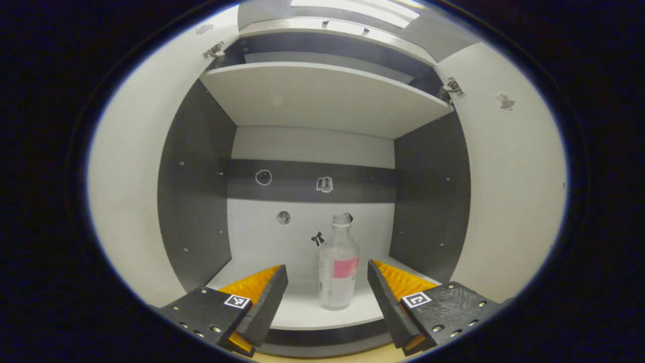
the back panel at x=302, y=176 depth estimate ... 16.6 in
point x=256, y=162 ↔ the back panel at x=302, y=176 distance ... 5.2 in
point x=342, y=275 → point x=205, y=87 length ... 17.6 in
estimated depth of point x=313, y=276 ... 13.7 in
